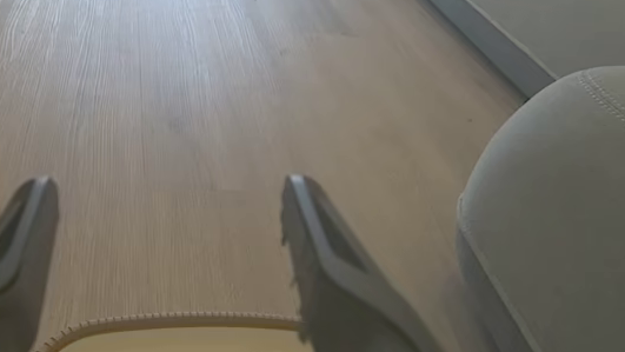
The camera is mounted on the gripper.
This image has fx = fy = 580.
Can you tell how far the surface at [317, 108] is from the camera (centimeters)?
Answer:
It's about 111.6 centimeters away.
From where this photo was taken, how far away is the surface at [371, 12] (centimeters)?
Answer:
Close to 155.7 centimeters.
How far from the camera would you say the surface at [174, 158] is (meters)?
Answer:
Somewhere near 0.882 meters.
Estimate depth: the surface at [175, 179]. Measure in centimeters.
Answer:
Somewhere near 84.4 centimeters.
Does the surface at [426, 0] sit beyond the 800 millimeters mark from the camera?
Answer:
yes
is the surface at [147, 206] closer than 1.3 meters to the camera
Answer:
yes
